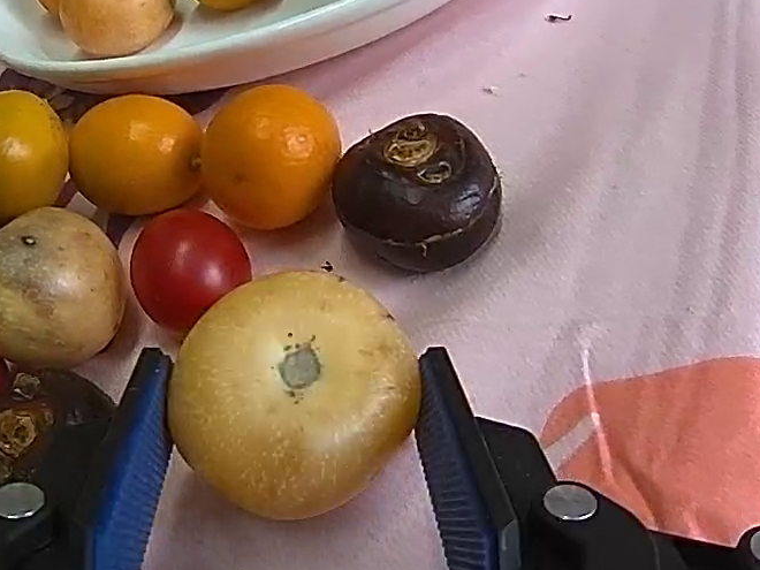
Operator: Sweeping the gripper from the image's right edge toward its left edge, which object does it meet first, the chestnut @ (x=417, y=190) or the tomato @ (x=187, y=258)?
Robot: the chestnut
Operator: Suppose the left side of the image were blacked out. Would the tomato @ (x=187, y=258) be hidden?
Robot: yes
